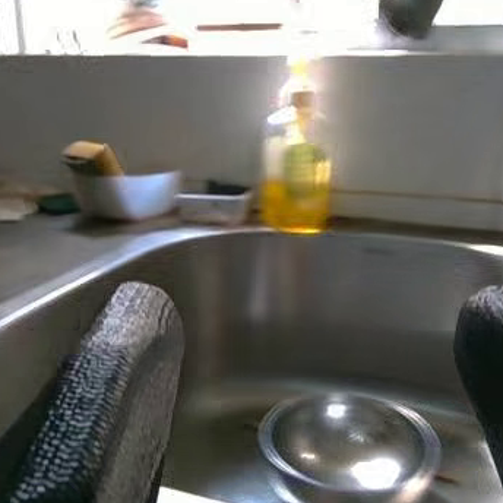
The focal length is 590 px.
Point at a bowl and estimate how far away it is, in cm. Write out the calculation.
Pixel: (353, 458)
Endpoints: (259, 442), (434, 477)
Span in pixels = sqrt((434 - 259)^2 + (477 - 442)^2) = 178 px
Physical span ≈ 14.8 cm
Depth = focal length * physical span / span in pixels = 590 * 14.8 / 178 = 49.1 cm
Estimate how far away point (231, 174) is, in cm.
73.1
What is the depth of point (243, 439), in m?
0.61
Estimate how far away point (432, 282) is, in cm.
62.5
